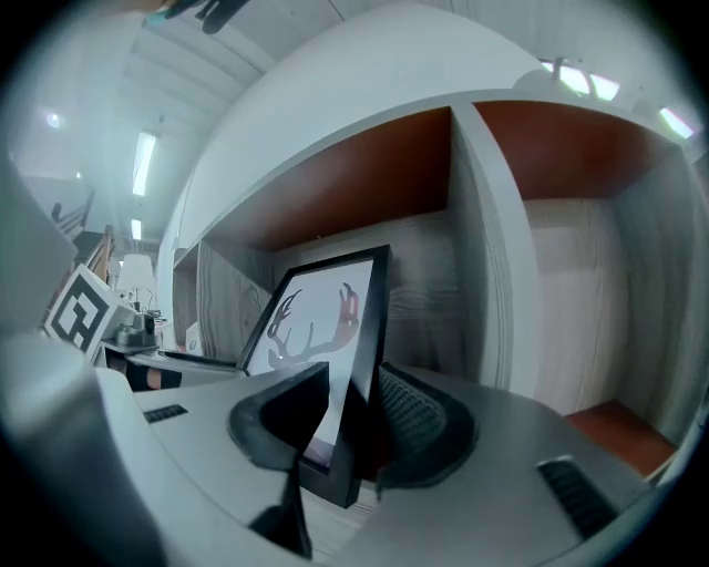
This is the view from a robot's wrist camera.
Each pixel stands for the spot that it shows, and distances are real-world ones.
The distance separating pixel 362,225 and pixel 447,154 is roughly 13.5 centimetres.
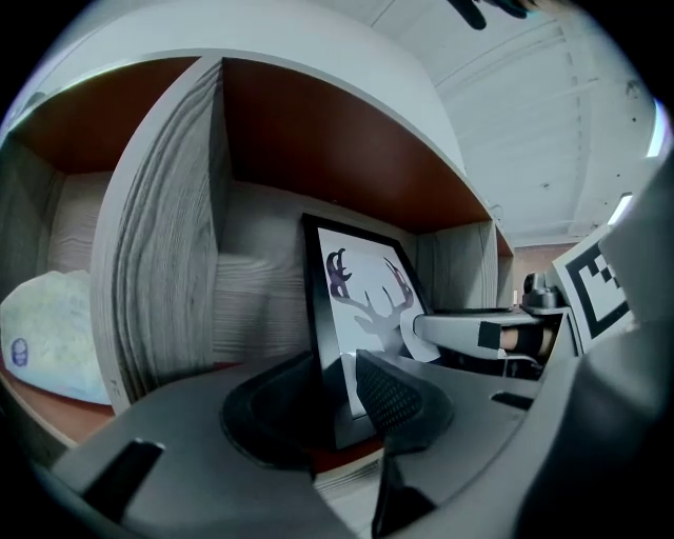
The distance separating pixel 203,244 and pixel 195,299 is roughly 4.2 centimetres.
